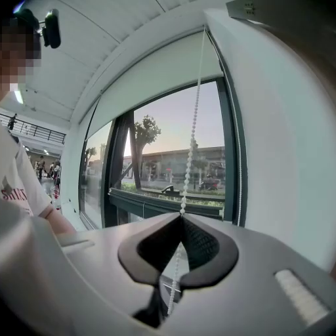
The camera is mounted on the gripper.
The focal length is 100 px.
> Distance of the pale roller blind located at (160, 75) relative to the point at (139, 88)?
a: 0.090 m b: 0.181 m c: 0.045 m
b
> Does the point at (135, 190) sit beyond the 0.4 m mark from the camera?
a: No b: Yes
b
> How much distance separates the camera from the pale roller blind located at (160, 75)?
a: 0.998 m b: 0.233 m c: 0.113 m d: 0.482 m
d
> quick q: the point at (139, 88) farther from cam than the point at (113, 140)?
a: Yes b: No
b
